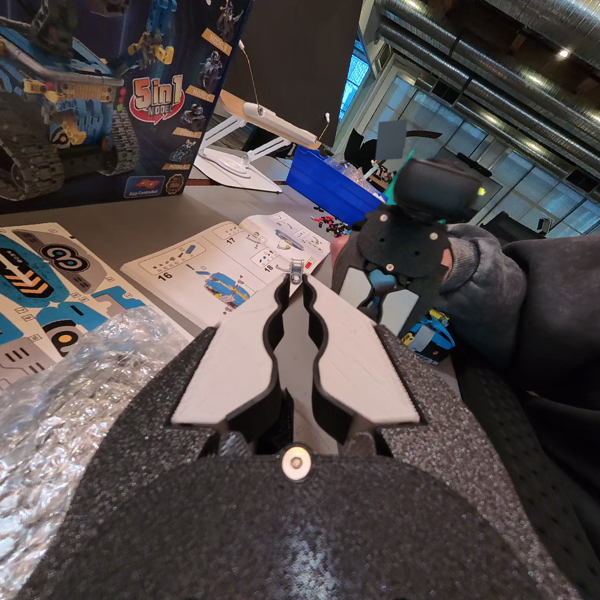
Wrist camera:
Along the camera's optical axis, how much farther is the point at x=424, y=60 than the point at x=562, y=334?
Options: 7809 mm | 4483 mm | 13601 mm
4483 mm
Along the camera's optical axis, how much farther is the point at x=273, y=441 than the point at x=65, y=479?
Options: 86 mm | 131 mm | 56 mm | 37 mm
86 mm
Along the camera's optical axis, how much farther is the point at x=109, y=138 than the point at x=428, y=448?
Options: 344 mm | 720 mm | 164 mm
164 mm
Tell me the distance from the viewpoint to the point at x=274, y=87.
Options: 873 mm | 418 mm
418 mm
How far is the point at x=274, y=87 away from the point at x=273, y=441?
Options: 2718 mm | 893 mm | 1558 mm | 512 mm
512 mm
